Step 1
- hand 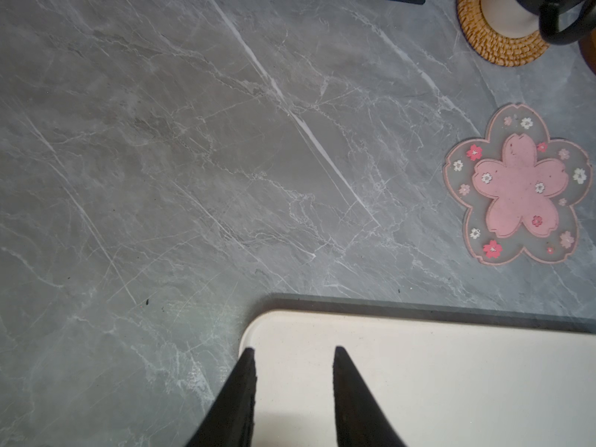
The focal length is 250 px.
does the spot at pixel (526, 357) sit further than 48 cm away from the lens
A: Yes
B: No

B

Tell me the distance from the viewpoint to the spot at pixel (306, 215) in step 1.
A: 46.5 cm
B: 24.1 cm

B

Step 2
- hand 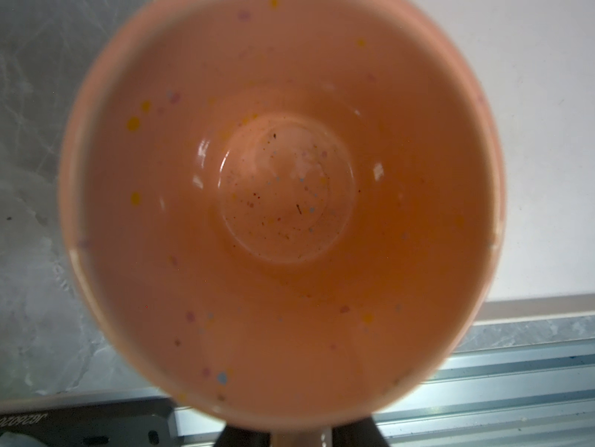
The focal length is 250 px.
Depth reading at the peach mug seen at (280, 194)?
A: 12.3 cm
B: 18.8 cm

A

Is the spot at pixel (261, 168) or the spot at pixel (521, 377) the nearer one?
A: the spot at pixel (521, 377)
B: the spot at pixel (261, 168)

B

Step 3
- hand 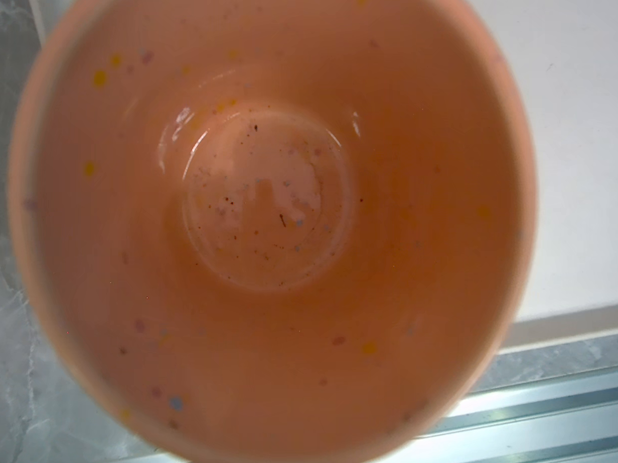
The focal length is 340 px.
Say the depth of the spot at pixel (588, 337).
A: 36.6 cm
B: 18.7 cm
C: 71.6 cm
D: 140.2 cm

B

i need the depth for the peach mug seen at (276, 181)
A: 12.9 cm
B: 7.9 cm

A

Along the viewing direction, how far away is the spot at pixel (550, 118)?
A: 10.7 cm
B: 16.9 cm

B

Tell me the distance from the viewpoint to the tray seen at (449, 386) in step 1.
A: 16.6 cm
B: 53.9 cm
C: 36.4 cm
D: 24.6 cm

D

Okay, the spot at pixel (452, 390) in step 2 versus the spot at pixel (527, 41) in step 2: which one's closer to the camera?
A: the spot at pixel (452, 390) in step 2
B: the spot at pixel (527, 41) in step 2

B

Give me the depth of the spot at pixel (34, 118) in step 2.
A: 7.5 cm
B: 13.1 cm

B

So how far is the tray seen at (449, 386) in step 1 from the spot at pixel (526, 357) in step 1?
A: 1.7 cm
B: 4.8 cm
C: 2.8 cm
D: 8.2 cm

D

